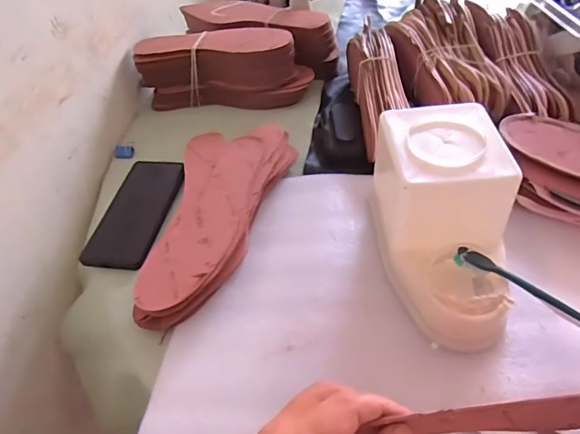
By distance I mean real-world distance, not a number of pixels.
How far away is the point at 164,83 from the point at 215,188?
10.92 inches

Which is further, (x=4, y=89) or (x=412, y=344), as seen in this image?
(x=4, y=89)

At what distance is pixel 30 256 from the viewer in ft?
1.66

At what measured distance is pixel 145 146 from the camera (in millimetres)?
651

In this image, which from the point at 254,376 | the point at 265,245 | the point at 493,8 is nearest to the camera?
the point at 254,376

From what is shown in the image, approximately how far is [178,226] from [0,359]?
22.7 cm

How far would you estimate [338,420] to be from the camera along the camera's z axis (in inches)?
10.33

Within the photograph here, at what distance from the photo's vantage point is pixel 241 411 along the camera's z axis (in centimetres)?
35.4

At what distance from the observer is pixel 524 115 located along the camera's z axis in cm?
50.3

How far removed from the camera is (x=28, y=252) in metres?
0.51

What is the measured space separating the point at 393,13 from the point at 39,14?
60.5cm

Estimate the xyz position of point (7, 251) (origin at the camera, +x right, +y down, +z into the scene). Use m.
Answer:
(-0.296, 0.037, 0.474)

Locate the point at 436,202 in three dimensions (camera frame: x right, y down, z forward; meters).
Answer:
(0.118, -0.011, 0.365)

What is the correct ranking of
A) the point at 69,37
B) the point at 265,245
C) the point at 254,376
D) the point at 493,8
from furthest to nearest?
the point at 493,8, the point at 69,37, the point at 265,245, the point at 254,376

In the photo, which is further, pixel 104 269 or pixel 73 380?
pixel 73 380

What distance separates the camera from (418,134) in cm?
39.9

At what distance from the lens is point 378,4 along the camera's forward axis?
889 millimetres

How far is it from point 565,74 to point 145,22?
623 millimetres

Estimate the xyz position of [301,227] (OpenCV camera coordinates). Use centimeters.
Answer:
(1.2, 1.1, 48.5)

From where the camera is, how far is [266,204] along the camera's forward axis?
51.8cm

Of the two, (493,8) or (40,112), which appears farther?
(493,8)

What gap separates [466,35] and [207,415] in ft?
1.86

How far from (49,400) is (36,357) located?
0.06 meters
